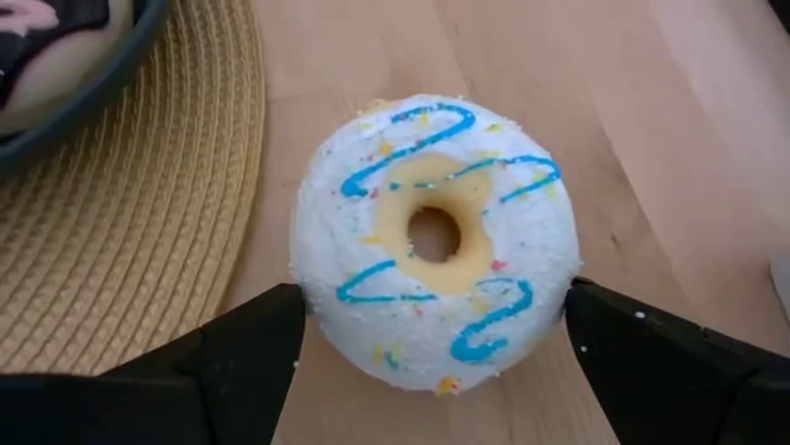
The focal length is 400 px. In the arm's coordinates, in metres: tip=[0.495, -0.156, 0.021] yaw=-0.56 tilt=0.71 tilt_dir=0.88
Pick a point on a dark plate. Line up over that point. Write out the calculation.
Dark plate: at (31, 144)
Where the gripper would land: (435, 292)
Error right in the picture ≈ -0.104 m
Error up in the picture ≈ 0.034 m
Picture right, in the arm's axes = (cos(yaw), sin(yaw)) = (cos(-0.56), sin(-0.56)) = (0.847, -0.531)
Picture up, in the arm's axes = (-sin(yaw), cos(yaw)) = (0.531, 0.847)
Move = error right · picture right + error up · picture up = -0.104 · (0.847, -0.531) + 0.034 · (0.531, 0.847) = (-0.070, 0.084) m
Goal = tip + move = (0.495, -0.156) + (-0.070, 0.084) = (0.425, -0.072) m
Distance to move = √((-0.070)² + 0.084²) = 0.109 m
Lined up before moving (within 0.02 m)? 0.109 ≥ 0.02, so no
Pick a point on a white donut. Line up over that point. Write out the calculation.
White donut: at (432, 323)
Where the gripper would land: (435, 292)
Error right in the picture ≈ -0.004 m
Error up in the picture ≈ -0.009 m
Picture right, in the arm's axes = (cos(yaw), sin(yaw)) = (cos(-0.56), sin(-0.56)) = (0.847, -0.531)
Picture up, in the arm's axes = (-sin(yaw), cos(yaw)) = (0.531, 0.847)
Move = error right · picture right + error up · picture up = -0.004 · (0.847, -0.531) + (-0.009) · (0.531, 0.847) = (-0.008, -0.005) m
Goal = tip + move = (0.495, -0.156) + (-0.008, -0.005) = (0.487, -0.161) m
Distance to move = √((-0.008)² + (-0.005)²) = 0.009 m
Lined up before moving (within 0.02 m)? 0.009 < 0.02, so yes
